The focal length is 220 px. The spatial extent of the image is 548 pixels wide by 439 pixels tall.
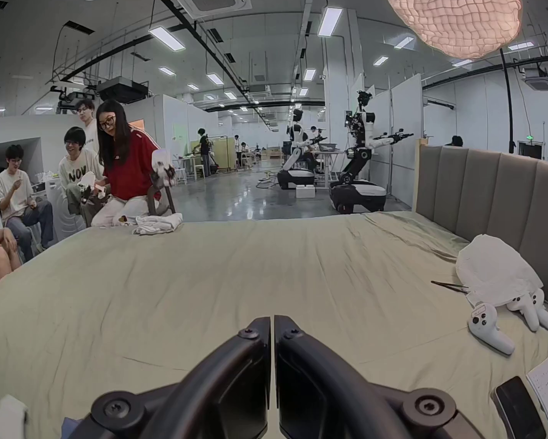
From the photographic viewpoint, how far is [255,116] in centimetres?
700.3

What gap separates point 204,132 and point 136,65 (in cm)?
349.2

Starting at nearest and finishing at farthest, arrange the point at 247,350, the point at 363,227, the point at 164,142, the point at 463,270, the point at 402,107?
the point at 247,350 < the point at 463,270 < the point at 363,227 < the point at 402,107 < the point at 164,142

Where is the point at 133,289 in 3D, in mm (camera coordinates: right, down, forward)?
(-383, 188, 497)

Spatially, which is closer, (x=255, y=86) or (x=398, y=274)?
(x=398, y=274)

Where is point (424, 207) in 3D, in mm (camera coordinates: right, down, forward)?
(735, -62, 903)

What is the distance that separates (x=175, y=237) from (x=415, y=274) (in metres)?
0.879

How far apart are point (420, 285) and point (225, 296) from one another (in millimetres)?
486

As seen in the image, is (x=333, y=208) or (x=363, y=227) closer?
(x=363, y=227)

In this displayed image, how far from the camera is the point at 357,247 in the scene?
27.14 inches

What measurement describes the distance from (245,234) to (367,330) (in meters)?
0.595

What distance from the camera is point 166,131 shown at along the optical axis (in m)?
5.912

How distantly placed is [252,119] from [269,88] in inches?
53.04

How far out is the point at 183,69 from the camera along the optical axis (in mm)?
6060

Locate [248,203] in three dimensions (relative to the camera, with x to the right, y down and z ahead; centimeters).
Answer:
(-41.6, -26.5, 350.8)

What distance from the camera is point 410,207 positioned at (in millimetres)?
2555

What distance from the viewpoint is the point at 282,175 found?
4.119 metres

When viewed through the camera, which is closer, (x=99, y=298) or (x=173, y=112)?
(x=99, y=298)

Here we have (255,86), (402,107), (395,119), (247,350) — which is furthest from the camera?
(255,86)

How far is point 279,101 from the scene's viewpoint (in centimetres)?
705.3

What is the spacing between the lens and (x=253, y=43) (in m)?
5.596

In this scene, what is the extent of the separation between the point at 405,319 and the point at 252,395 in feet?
1.395

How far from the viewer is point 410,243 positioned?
0.675 meters
